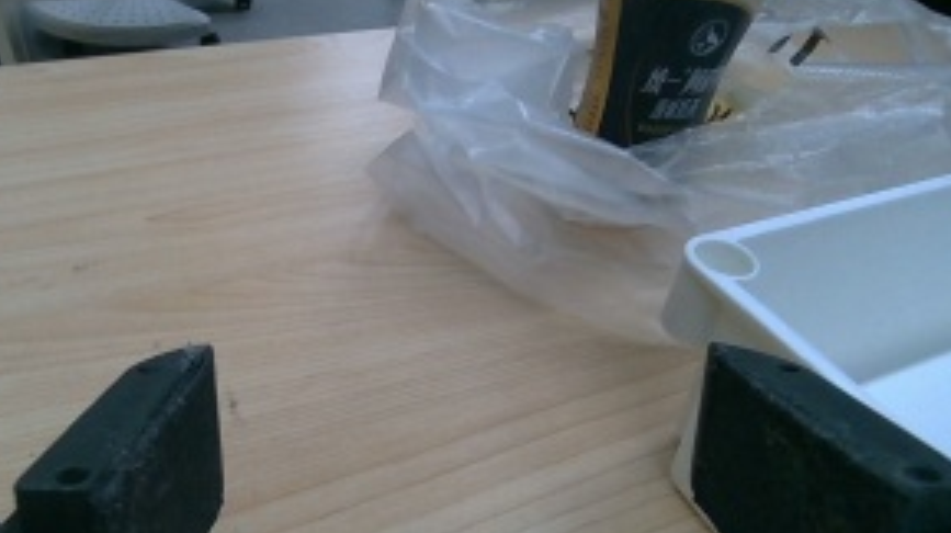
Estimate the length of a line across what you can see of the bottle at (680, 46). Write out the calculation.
Real size ≈ 4.9 cm
Edge pixels: (596, 30), (732, 56)
Size in pixels = sqrt((732 - 596)^2 + (56 - 30)^2) = 138 px
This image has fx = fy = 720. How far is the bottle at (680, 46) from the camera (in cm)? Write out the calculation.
Distance = focal length * real size / size in pixels = 720 * 4.9 / 138 = 25.6 cm
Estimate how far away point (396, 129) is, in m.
0.390
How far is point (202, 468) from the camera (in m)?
0.091
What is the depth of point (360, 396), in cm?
25.2
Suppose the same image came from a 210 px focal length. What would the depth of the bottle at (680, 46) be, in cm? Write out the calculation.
Distance = focal length * real size / size in pixels = 210 * 4.9 / 138 = 7.5 cm
